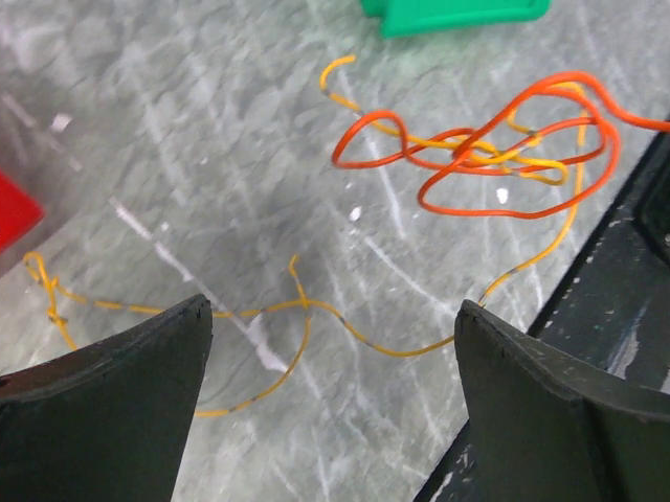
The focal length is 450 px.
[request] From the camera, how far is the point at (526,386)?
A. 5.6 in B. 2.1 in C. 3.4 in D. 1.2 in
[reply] C.
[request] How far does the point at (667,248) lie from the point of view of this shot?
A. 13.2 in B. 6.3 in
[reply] A.
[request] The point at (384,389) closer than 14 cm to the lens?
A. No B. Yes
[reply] A.
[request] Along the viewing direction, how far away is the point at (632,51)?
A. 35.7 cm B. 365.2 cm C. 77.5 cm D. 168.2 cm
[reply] A.
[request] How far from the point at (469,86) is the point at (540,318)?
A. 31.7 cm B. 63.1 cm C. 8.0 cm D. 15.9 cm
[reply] D.
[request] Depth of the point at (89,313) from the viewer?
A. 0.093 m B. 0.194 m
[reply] B.
